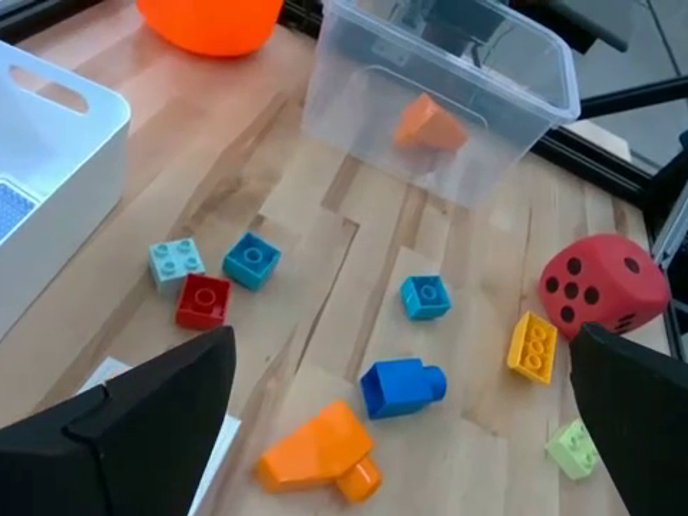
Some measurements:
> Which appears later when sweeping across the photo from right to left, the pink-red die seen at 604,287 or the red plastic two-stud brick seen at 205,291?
the red plastic two-stud brick
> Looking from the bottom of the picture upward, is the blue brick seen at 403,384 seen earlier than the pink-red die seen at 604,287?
yes
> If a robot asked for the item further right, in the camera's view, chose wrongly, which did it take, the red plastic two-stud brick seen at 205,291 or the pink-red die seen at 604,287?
the red plastic two-stud brick
